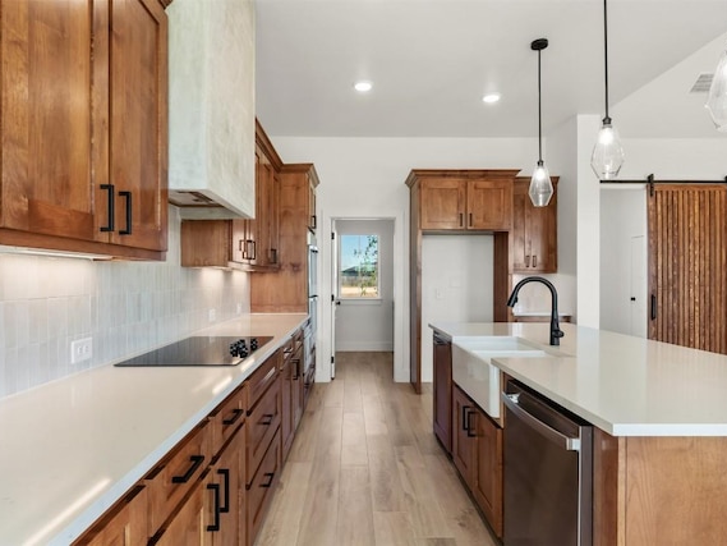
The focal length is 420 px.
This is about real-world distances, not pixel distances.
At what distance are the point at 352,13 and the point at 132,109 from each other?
1824 mm

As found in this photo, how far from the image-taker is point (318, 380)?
5139 mm

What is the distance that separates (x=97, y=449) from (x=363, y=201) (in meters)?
4.51

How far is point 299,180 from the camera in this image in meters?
4.40

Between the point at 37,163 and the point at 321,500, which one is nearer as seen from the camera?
the point at 37,163

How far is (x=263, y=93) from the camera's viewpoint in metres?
3.91

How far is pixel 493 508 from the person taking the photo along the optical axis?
202cm

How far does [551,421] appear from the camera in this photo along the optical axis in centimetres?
143

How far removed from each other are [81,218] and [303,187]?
3.38m

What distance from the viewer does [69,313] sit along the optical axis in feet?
5.16

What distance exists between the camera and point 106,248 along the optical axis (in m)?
1.28

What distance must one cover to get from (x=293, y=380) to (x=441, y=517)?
136 cm

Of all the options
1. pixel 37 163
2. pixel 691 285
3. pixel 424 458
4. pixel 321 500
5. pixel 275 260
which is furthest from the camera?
pixel 691 285

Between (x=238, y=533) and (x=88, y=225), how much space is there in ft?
4.30

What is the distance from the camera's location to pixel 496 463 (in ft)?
6.50

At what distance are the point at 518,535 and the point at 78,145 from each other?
6.76 ft

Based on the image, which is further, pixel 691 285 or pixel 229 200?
pixel 691 285

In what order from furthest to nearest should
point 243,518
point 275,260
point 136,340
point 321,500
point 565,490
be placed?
1. point 275,260
2. point 321,500
3. point 136,340
4. point 243,518
5. point 565,490

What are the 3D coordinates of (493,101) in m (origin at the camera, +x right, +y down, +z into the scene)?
(1.27, -1.67, 4.15)

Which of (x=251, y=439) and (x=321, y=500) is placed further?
(x=321, y=500)

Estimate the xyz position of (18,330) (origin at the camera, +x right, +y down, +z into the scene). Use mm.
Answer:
(-1108, 185, 1335)

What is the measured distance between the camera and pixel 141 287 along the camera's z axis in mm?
2120

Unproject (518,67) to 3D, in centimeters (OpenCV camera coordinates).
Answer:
(126, -167, 346)
